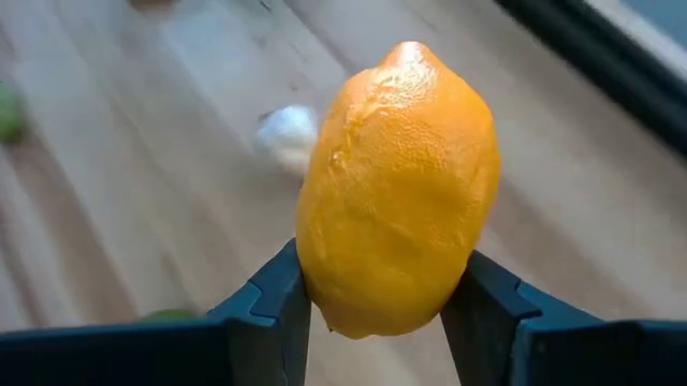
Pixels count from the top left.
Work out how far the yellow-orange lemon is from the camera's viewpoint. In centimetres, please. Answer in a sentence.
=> It's roughly 7.3 centimeters from the lens.
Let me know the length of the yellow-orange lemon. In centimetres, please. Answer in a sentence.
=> I'd guess 7.1 centimeters.
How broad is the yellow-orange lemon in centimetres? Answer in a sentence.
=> I'd say 4.2 centimeters.
